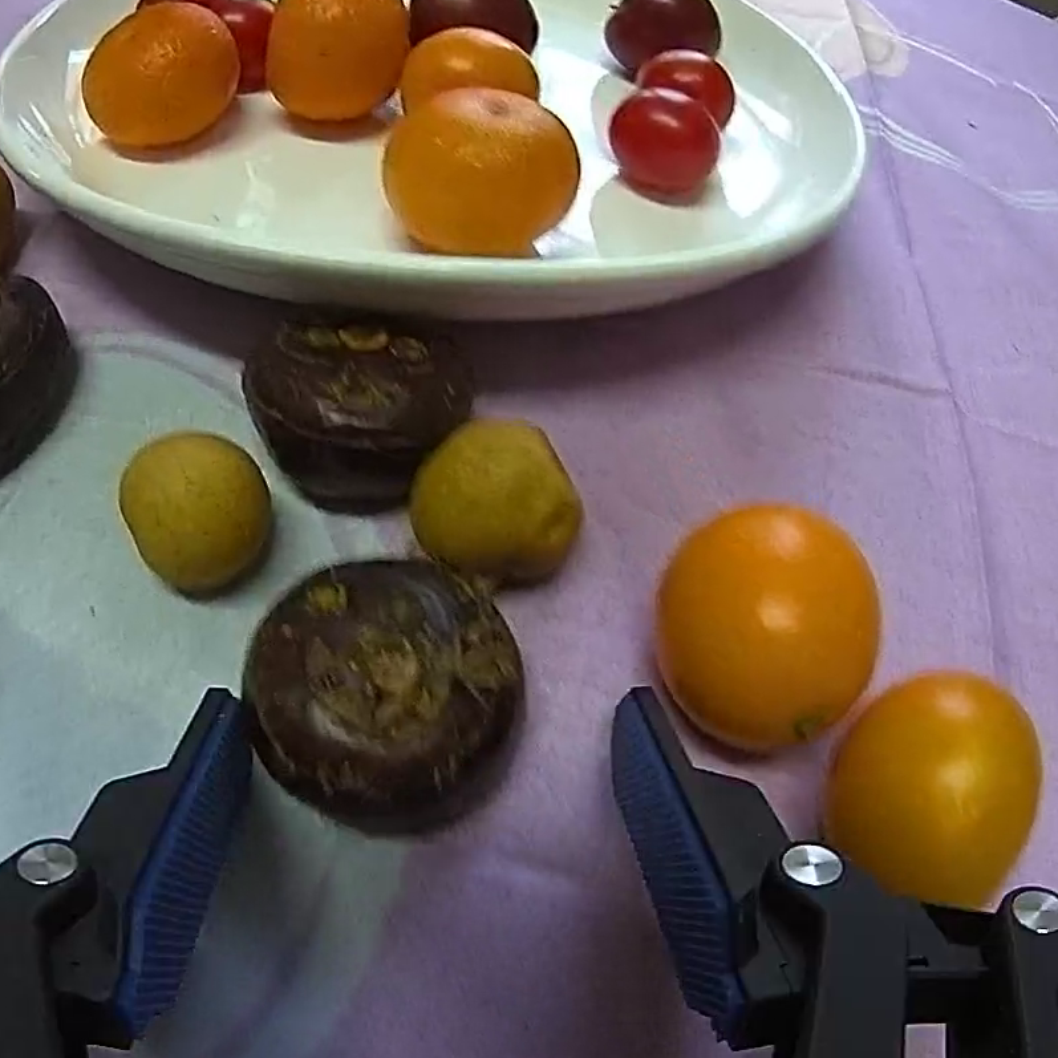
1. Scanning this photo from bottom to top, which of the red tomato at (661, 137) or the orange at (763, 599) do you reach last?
The red tomato
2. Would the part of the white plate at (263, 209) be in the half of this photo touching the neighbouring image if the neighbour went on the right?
No
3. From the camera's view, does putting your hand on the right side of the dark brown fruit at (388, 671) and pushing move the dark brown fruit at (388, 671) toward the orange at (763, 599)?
No
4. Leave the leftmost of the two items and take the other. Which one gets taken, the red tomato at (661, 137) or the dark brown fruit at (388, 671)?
The red tomato
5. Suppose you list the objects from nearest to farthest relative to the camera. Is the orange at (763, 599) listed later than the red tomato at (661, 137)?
No
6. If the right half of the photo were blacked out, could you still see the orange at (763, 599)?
No
